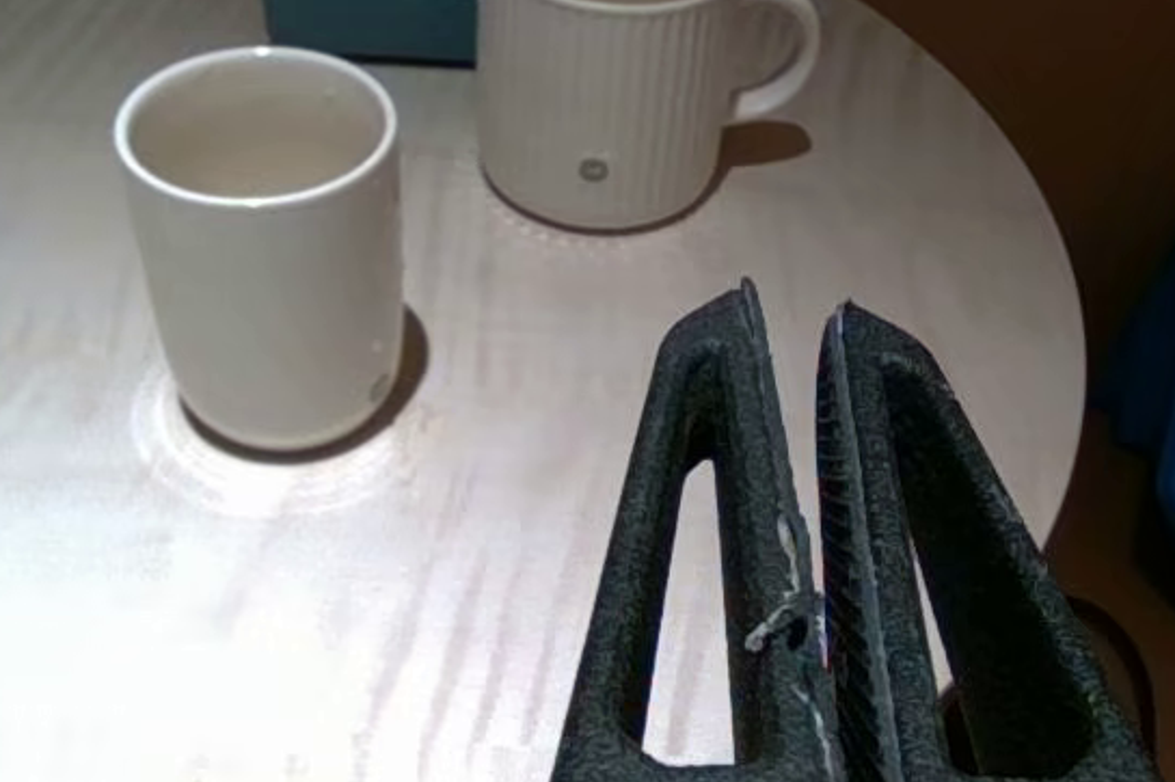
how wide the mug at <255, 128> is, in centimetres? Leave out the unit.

6.7

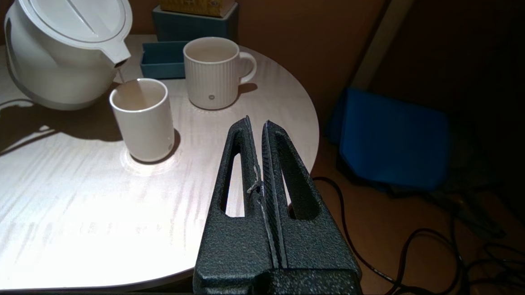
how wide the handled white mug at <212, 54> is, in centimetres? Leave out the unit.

12.2

